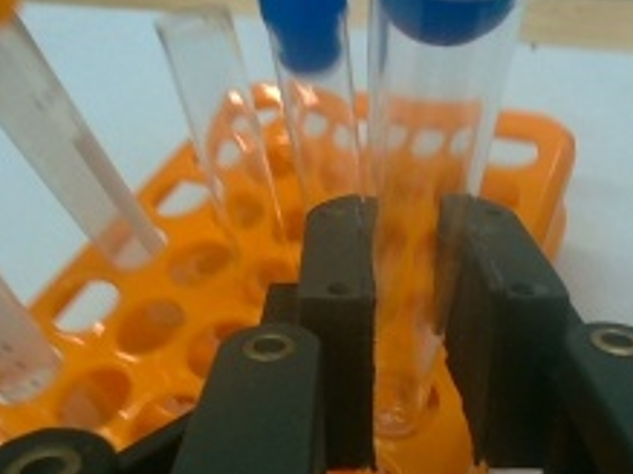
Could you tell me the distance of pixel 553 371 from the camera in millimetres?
75

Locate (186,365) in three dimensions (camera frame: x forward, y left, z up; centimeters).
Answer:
(14.9, 3.0, -3.0)

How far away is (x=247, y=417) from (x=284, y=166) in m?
0.145

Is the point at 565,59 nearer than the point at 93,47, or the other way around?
the point at 565,59

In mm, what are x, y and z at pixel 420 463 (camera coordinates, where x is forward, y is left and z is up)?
(118, -20, -43)

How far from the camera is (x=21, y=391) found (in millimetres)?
150

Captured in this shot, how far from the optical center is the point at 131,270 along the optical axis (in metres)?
0.177

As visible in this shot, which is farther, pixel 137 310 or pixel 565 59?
pixel 565 59

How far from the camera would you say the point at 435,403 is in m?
0.120

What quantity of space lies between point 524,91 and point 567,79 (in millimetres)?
22

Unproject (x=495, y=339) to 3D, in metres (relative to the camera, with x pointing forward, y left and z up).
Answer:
(0.074, -0.022, -0.012)

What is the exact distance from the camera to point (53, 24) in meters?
0.442

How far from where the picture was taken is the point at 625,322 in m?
0.190

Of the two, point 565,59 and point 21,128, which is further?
point 565,59

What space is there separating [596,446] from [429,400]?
0.198ft

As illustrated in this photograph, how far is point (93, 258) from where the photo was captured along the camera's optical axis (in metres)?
0.183

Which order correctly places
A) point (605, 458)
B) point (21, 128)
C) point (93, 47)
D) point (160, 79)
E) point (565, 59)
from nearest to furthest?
point (605, 458) → point (21, 128) → point (565, 59) → point (160, 79) → point (93, 47)

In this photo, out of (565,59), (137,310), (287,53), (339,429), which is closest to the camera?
(339,429)

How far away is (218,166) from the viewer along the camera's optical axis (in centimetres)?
14.9

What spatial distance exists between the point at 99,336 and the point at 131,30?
0.305m

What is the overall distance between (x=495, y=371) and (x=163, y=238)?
127 millimetres

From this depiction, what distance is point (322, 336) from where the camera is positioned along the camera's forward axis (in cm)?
7.6

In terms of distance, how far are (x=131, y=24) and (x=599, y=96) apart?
295 mm
